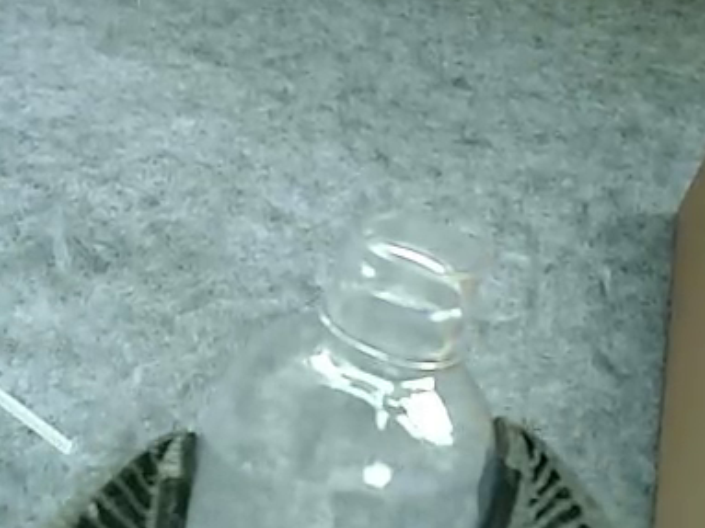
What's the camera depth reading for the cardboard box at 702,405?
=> 0.192 m
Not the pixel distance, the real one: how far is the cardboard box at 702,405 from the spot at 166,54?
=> 0.196 m
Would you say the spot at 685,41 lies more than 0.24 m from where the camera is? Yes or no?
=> yes
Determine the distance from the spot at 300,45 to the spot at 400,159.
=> 0.061 m
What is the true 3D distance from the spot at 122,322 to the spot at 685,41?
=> 0.233 m
